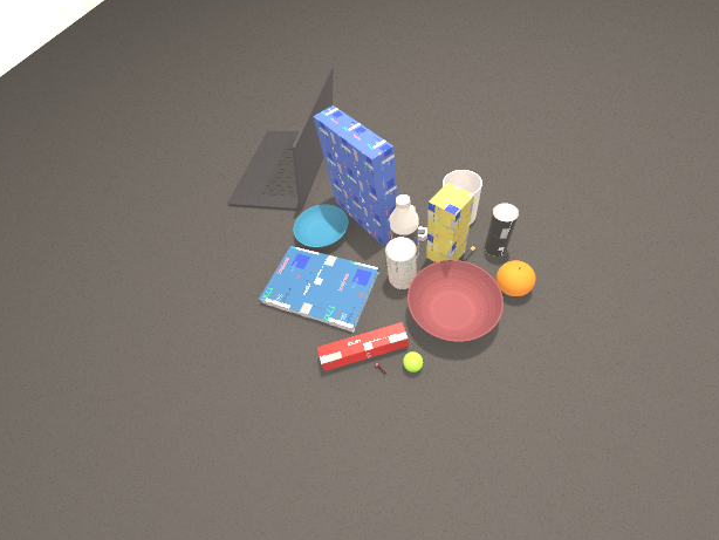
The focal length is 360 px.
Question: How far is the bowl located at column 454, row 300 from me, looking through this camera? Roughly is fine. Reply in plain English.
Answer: The picture puts the bowl located at column 454, row 300 at a depth of 81 cm.

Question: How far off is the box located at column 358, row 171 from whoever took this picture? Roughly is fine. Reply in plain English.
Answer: From the viewpoint of this photo, the box located at column 358, row 171 is 78 cm away.

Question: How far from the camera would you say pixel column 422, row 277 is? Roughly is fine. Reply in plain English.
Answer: The range from the camera to pixel column 422, row 277 is 81 cm.

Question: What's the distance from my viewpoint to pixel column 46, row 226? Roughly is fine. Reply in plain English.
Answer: Pixel column 46, row 226 has a depth from the camera of 116 cm.

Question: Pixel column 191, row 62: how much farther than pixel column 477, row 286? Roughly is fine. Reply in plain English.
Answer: Subtracting the depth of pixel column 477, row 286 from that of pixel column 191, row 62 gives 90 cm.

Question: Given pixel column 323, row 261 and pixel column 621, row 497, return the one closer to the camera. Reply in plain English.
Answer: The nearer to the camera, of pixel column 323, row 261 and pixel column 621, row 497, is pixel column 621, row 497.

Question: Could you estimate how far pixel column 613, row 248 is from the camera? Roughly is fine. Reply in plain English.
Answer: Along the camera's viewing axis, pixel column 613, row 248 is 83 cm out.

